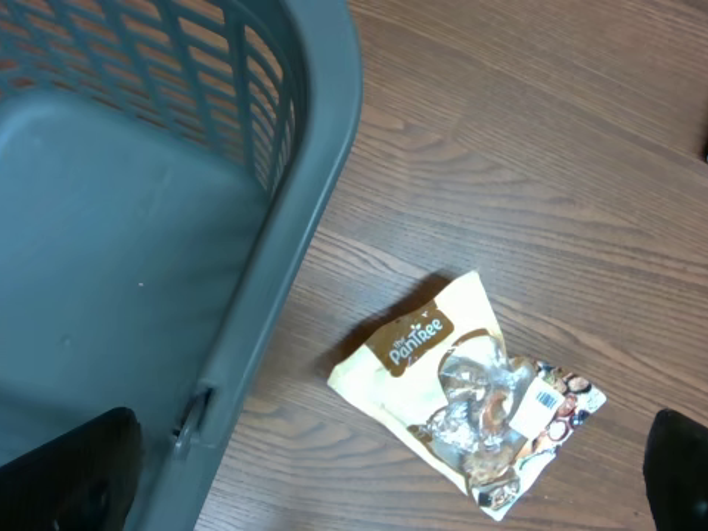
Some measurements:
distance camera the point at (385,456)
Tell me briefly. Depth: 0.429m.
I want to know how far the point at (180,334) is from the camera. Tell me briefly. 0.409m from the camera.
Let me check the distance from the point at (668,379) to the point at (385,456). Tell me briefly. ~0.296m
Could you estimate how far the point at (465,403) is from the camera? Tell me briefly. I'd estimate 0.408m.
In this picture, how far from the camera is the point at (668,379)? Tell me briefly. It's about 0.459m away.
So how far away from us is the point at (580,217) in this picture? Tell me briefly. 0.461m or so.
Is the gap between the camera and the point at (608,490) smaller than 0.7m? Write 1 for yes and 0 for no. 1
how far the point at (465,403) from the point at (580,217)
Tell me briefly. Best guess: 0.218m.
